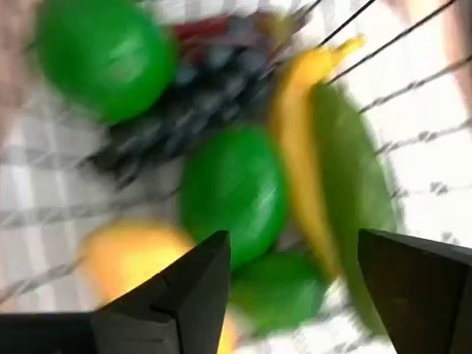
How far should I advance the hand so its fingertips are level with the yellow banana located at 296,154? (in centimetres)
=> Approximately 8.2 cm.
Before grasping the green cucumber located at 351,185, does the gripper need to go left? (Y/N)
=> N.
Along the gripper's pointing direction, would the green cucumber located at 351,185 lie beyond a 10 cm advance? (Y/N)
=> N.
